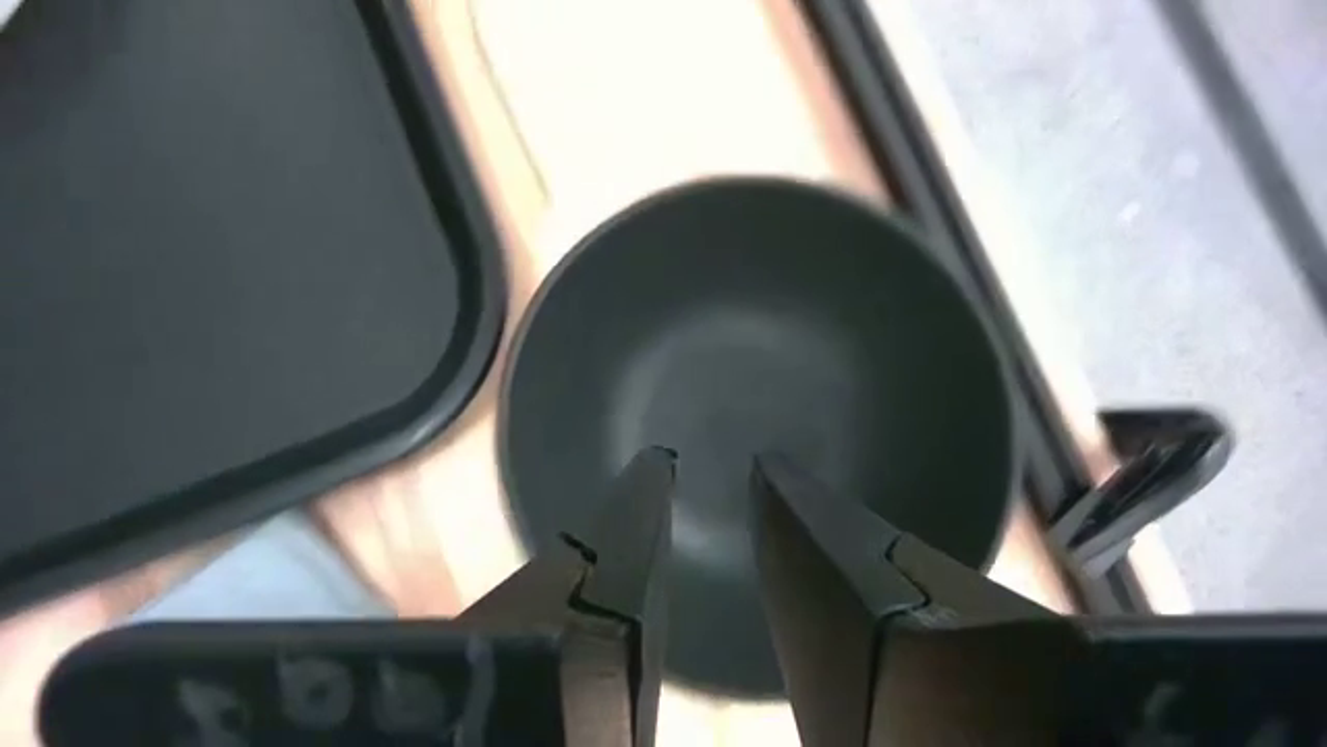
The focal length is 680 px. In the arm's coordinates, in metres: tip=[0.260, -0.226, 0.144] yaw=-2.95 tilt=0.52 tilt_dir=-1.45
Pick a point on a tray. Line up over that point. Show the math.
Tray: pixel (256, 297)
Where the gripper would land: (675, 484)
Gap right in the image ≈ -0.158 m
Gap up in the image ≈ 0.069 m
Image right, in the arm's axes = (cos(yaw), sin(yaw)) = (cos(-2.95), sin(-2.95)) = (-0.982, -0.190)
Image up, in the arm's axes = (-sin(yaw), cos(yaw)) = (0.190, -0.982)
Move = gap right · image right + gap up · image up = -0.158 · (-0.982, -0.190) + 0.069 · (0.190, -0.982) = (0.168, -0.038) m
New position = tip + move = (0.260, -0.226) + (0.168, -0.038) = (0.428, -0.264) m
Length of the move = √(0.168² + (-0.038)²) = 0.172 m
Already lined up (within 0.02 m)? 0.172 ≥ 0.02, so no
